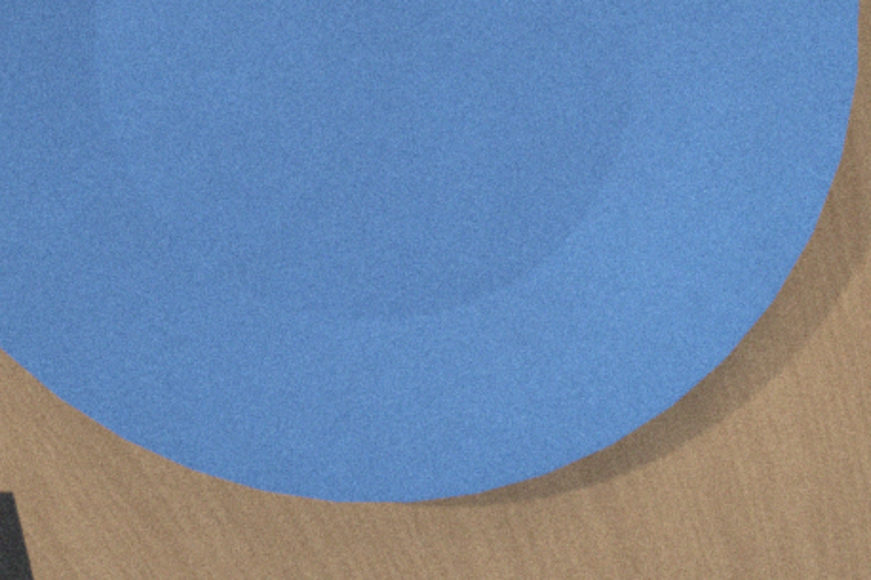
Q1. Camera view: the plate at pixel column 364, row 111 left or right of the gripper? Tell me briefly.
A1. Left!

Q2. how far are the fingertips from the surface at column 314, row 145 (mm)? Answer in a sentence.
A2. The fingertips are 190 mm from the surface at column 314, row 145.

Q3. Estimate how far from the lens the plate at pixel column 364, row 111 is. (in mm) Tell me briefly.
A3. About 257 mm from the camera.

